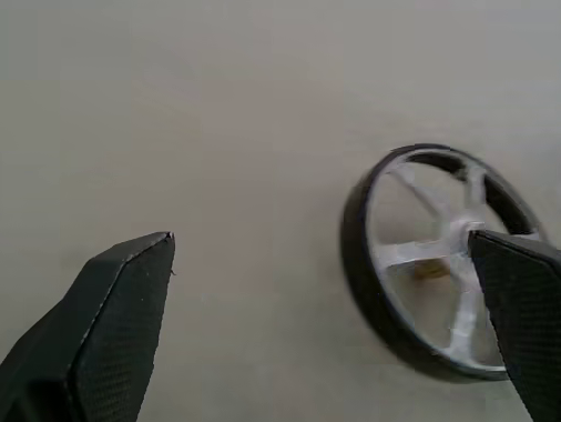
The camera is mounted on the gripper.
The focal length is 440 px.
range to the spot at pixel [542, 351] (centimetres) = 7
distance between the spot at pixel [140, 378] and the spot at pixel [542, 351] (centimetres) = 7
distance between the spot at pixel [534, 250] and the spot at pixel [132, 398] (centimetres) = 8
